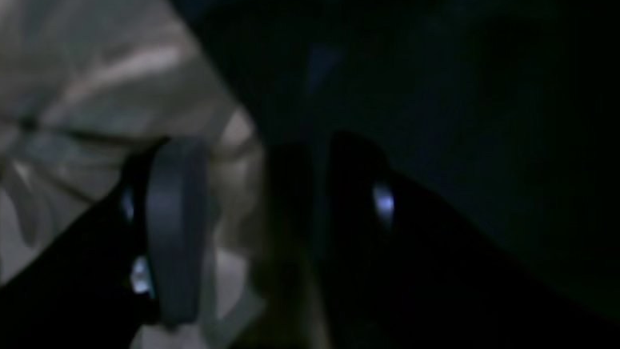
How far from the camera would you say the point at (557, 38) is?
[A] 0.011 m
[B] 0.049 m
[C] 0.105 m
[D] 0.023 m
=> [C] 0.105 m
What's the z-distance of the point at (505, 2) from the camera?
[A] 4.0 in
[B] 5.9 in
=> [A] 4.0 in
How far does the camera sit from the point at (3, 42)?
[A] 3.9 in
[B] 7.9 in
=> [A] 3.9 in
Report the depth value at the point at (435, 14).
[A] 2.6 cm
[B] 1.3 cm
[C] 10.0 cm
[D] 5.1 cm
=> [C] 10.0 cm
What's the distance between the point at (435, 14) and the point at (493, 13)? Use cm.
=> 1.3 cm
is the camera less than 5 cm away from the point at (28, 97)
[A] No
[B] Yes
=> [A] No
